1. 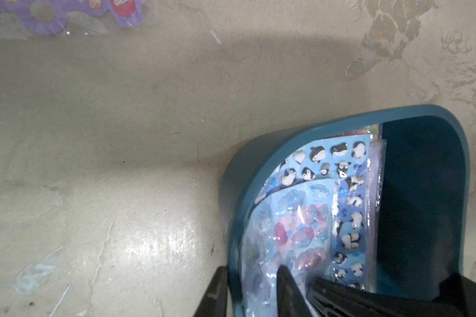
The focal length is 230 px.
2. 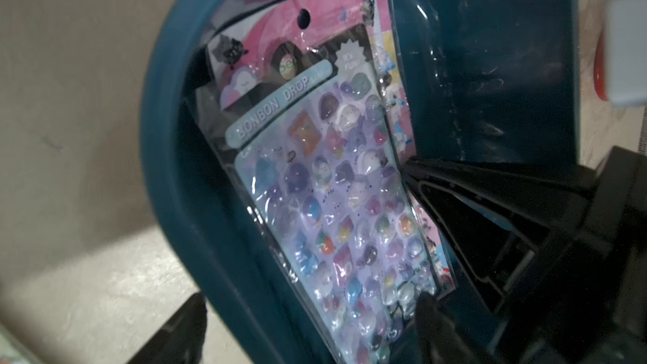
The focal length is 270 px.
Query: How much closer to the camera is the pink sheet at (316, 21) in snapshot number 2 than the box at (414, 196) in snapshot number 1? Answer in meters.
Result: 0.058
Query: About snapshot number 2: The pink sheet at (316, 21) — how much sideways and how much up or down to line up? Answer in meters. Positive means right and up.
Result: (0.002, 0.080)
